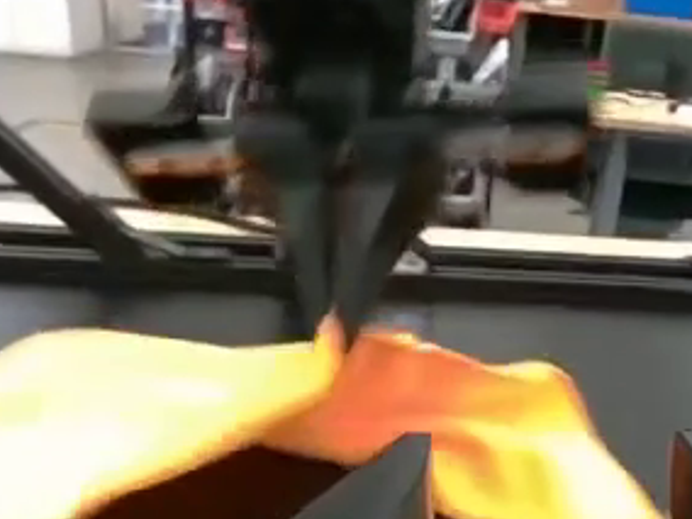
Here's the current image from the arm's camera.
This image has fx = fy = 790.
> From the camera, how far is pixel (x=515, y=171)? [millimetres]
about 307 mm
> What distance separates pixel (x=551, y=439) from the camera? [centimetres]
about 40.1 cm
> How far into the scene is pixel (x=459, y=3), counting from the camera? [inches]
about 79.7 in
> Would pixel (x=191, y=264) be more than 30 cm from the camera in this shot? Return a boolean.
true
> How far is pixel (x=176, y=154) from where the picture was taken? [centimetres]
about 31.9 cm
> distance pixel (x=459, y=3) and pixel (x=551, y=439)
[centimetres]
about 179.2 cm
